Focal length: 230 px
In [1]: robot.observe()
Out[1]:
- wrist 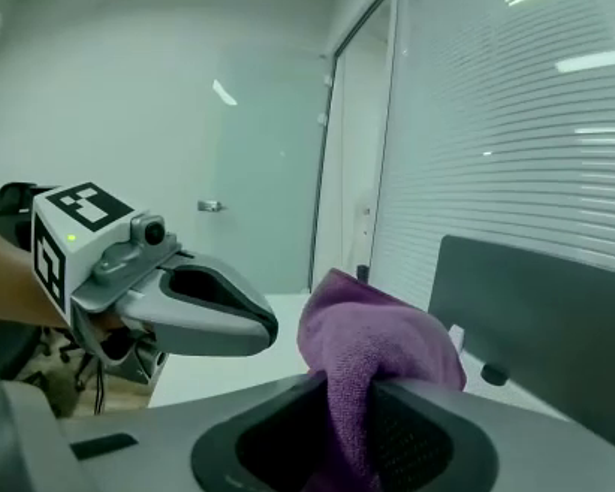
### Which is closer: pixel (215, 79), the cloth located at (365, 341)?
cloth located at (365, 341)

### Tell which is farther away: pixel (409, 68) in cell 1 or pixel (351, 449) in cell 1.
pixel (409, 68) in cell 1

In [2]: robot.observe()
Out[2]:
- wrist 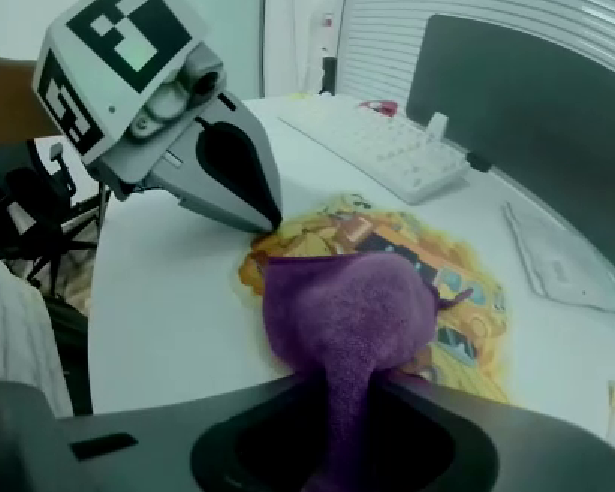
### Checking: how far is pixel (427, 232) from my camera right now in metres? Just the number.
0.212

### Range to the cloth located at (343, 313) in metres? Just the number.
0.118

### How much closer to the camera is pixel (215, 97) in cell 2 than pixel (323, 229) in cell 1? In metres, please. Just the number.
1.626

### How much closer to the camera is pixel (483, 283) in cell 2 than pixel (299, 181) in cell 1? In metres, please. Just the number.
1.543

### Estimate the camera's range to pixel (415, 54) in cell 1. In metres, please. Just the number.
0.635

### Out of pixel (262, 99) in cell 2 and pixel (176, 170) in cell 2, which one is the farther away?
pixel (262, 99) in cell 2

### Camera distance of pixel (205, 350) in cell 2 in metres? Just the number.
0.136

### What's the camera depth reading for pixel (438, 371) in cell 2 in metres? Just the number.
0.118

